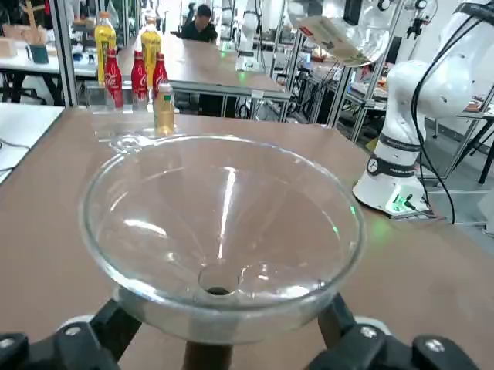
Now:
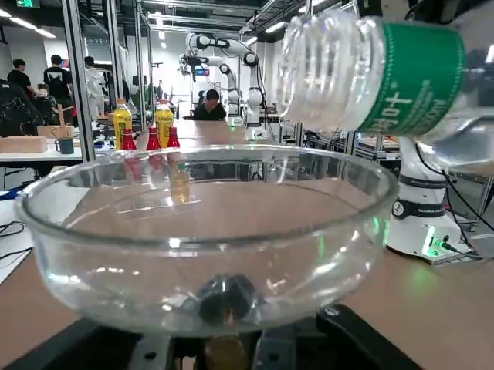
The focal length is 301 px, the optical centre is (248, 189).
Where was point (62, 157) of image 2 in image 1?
[35, 67]
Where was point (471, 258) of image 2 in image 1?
[426, 216]
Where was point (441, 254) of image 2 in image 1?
[402, 211]
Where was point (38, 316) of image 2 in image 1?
[27, 235]
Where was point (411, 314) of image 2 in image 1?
[364, 260]
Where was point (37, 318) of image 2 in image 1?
[27, 237]
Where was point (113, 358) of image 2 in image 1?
on the gripper
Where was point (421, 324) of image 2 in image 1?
[369, 270]
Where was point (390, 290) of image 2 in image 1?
hidden
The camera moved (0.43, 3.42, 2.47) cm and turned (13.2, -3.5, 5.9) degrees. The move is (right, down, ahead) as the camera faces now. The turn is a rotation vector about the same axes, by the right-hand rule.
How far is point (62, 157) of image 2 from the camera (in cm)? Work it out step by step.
Same point in image 1: (35, 67)
Lens distortion: small
With the camera's turn undone = (35, 67) rotated by (-13.2, 3.5, -5.9) degrees = (65, 164)
Parallax in y = 164 - 157 = 7 px, too small to triangulate
Depth: about 179.2 cm
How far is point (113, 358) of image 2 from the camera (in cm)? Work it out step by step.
Same point in image 1: it moves with the camera, so can't triangulate
Depth: about 8.9 cm
